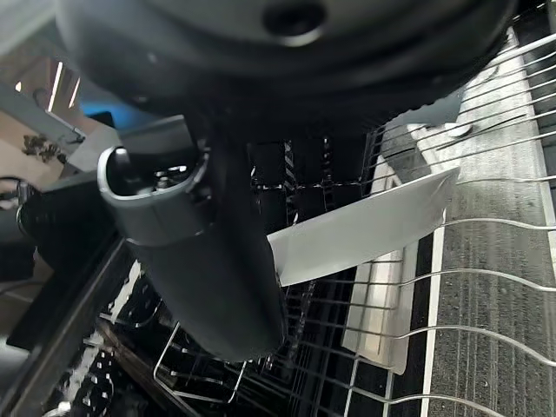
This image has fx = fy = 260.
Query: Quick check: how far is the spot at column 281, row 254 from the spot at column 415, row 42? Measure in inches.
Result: 3.3 inches
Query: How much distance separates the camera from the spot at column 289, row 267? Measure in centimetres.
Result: 11.5 centimetres
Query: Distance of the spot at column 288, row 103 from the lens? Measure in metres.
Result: 0.055 metres
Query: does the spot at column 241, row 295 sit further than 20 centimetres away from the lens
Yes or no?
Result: no
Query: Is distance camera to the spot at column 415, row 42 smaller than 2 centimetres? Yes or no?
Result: no
